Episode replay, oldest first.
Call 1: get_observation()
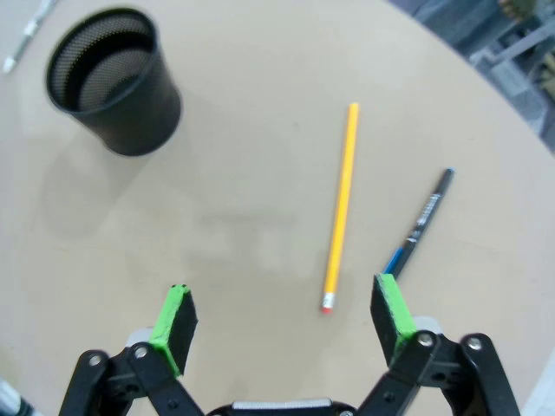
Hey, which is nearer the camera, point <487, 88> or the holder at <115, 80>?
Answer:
holder at <115, 80>
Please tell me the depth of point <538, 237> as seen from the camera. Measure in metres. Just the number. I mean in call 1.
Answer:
0.291
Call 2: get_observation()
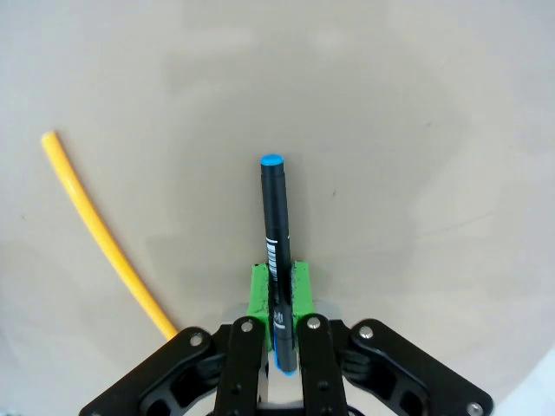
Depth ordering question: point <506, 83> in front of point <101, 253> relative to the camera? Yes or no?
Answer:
Yes
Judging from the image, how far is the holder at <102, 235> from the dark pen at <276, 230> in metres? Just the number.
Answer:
0.084
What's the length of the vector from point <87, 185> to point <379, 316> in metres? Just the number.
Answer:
0.169
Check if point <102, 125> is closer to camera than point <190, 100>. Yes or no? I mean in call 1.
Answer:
Yes
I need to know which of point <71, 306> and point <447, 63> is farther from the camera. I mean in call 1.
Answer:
point <447, 63>
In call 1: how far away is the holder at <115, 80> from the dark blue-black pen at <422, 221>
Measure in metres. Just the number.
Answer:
0.301
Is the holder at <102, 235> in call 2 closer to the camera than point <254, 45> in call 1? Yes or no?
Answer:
Yes
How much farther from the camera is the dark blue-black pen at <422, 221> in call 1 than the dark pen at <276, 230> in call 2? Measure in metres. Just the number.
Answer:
0.135
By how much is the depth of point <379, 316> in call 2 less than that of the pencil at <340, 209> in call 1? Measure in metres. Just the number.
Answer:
0.089
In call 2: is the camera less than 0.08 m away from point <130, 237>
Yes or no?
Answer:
No
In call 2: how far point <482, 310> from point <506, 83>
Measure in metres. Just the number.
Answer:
0.147
